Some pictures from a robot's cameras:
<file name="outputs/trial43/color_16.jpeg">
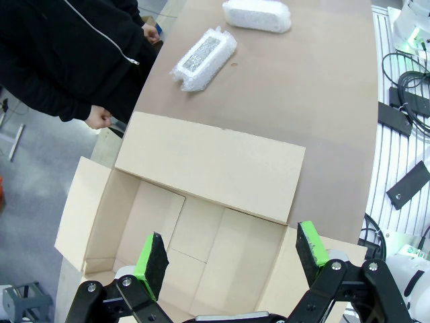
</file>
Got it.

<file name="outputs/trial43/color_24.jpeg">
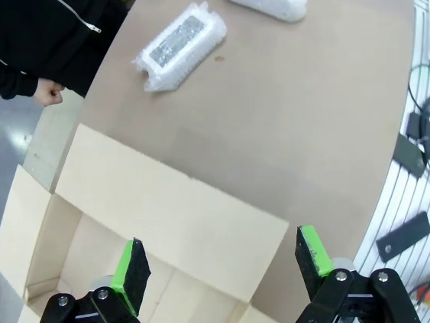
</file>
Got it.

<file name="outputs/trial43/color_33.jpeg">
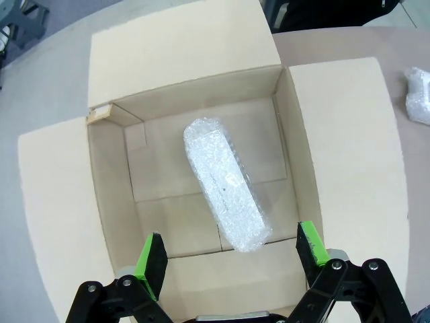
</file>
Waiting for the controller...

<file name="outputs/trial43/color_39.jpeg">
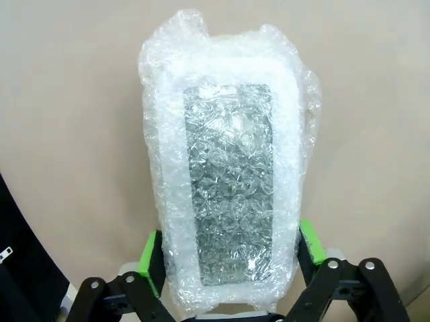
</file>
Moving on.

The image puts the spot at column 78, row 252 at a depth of 17 centimeters.
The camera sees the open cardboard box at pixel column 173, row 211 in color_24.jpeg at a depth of 36 centimeters.
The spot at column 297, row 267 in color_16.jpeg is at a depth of 33 centimeters.
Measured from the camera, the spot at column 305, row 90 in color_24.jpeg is 46 centimeters away.
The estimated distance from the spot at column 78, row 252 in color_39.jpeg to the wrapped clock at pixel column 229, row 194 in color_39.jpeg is 15 centimeters.
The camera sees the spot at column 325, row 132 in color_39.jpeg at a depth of 17 centimeters.
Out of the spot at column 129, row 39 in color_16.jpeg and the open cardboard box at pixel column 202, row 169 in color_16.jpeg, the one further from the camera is the spot at column 129, row 39 in color_16.jpeg.
